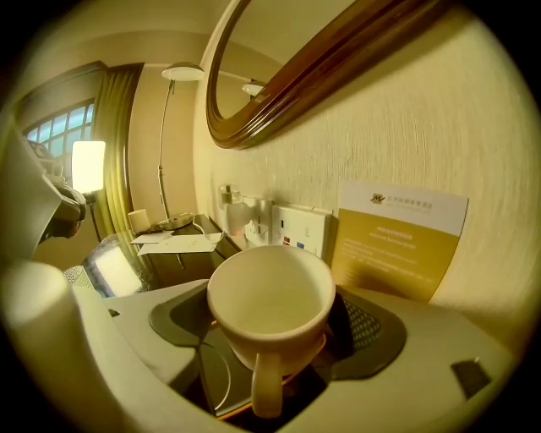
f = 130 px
**How far from the camera would you say the spot at pixel (226,113) is in inches? Return JSON.**
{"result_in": 10.8}

**Which one is more distant from the lens: the spot at pixel (366,190) or the spot at pixel (194,226)? Return JSON.**
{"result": "spot at pixel (194,226)"}

**What depth would a depth sensor at the camera report for the cup at (270,296) in inches? Return JSON.**
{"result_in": 4.2}

**What depth would a depth sensor at the camera report for the spot at pixel (378,188) in inches? Return JSON.**
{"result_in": 3.1}

**Need depth of the spot at pixel (213,198) from the camera. [inches] Return JSON.**
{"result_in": 19.9}

**Which is more close to camera, the spot at pixel (183,131) or the spot at pixel (204,299)? Return JSON.**
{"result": "spot at pixel (204,299)"}

